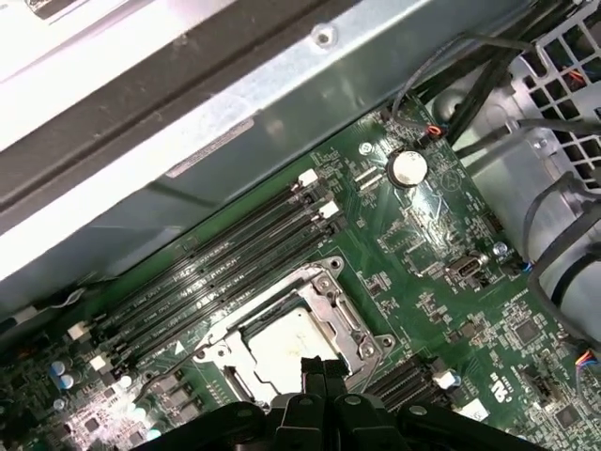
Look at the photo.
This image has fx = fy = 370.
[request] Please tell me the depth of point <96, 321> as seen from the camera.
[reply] 202 mm
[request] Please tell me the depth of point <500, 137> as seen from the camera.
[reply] 237 mm
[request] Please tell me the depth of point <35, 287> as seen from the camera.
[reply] 142 mm
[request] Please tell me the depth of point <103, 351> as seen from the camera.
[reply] 198 mm
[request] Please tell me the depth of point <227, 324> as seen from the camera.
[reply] 214 mm
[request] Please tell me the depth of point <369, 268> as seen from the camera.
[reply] 219 mm
